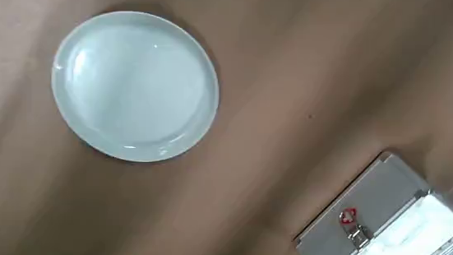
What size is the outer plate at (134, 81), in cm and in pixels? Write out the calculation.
True span ≈ 18.1 cm
Edge pixels: (111, 156), (157, 17)
Span in the image = √((157 - 111)² + (156 - 17)²) = 146 px
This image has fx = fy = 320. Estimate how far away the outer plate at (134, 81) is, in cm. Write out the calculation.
Depth = focal length × true span / span in the image = 320 × 18.1 / 146 = 39.7 cm
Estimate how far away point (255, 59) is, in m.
0.41
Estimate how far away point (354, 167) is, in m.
0.55
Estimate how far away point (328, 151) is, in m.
0.52
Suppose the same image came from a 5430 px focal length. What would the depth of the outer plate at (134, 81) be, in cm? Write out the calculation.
Depth = focal length × true span / span in the image = 5430 × 18.1 / 146 = 673.2 cm
